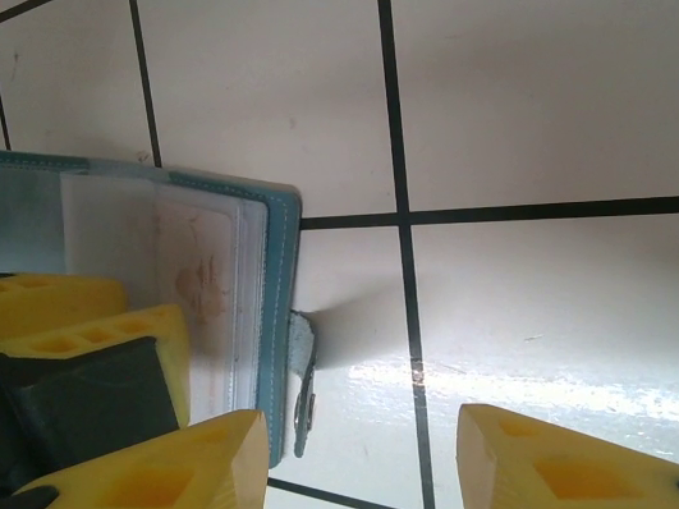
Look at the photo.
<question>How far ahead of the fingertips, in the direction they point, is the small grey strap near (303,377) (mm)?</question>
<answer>69</answer>
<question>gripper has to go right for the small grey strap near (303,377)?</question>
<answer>No.</answer>
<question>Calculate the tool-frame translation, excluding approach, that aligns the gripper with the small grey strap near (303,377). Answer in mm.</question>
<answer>left by 18 / down by 46</answer>
